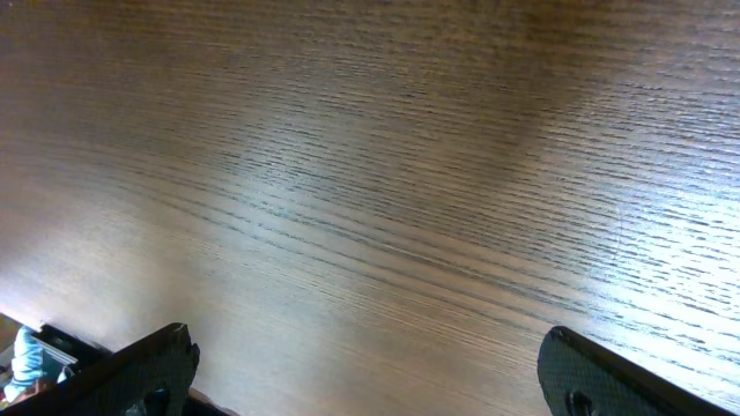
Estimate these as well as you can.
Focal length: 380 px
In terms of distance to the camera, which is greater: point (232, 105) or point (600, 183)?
point (232, 105)
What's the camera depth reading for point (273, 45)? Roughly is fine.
12 centimeters
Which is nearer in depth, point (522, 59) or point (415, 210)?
point (522, 59)
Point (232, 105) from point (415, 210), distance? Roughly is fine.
8 centimeters
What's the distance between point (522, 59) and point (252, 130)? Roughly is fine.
10 centimeters
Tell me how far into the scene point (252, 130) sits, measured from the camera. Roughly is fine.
14 centimeters
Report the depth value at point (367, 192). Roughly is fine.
14 centimeters
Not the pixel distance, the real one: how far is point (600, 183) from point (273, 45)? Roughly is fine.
10 centimeters
